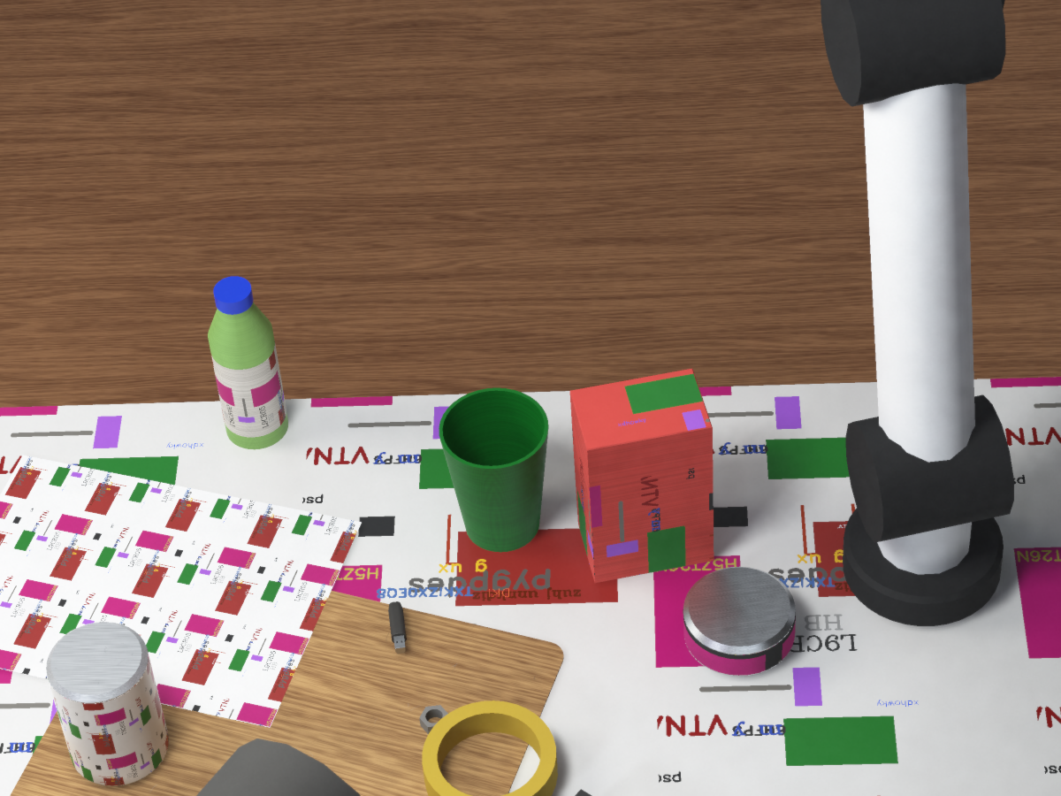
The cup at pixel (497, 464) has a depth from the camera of 2.2 metres.
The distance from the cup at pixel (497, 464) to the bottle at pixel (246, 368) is 0.2 metres.
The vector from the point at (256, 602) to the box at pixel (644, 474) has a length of 0.3 metres.
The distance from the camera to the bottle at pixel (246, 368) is 2.3 metres.
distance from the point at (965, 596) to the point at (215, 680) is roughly 0.6 metres
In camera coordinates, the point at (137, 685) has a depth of 2.0 metres.
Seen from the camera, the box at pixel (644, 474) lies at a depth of 2.1 metres.
